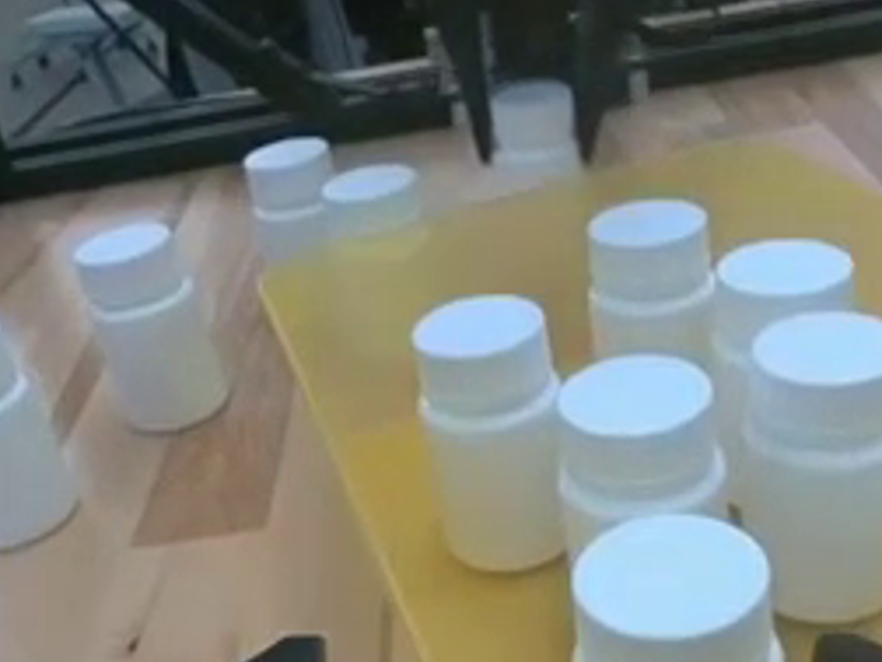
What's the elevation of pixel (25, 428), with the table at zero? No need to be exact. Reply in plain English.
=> Its height is 4 centimetres.
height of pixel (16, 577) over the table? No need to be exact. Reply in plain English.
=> Its height is 0 centimetres.
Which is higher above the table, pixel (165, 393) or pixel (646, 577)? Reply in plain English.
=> Pixel (646, 577) is higher.
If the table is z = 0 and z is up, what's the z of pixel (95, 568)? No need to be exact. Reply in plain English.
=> It's 0 centimetres up.
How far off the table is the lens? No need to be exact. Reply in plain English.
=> The camera is at 21 centimetres.
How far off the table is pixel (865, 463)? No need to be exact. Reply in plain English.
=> It's 5 centimetres up.
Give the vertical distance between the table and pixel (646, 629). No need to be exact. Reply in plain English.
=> Its height is 7 centimetres.
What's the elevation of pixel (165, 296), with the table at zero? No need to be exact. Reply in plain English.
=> Its height is 5 centimetres.
